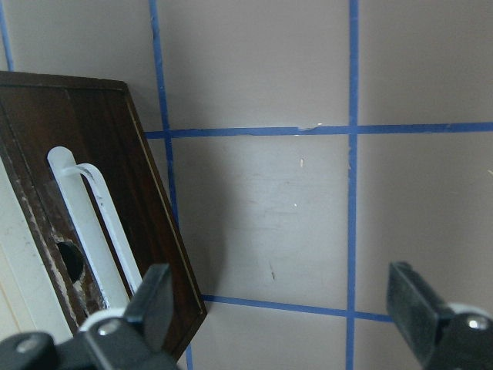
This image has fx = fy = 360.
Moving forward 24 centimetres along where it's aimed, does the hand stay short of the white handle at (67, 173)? no
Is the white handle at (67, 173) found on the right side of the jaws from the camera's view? no
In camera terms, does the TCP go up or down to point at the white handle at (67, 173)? up
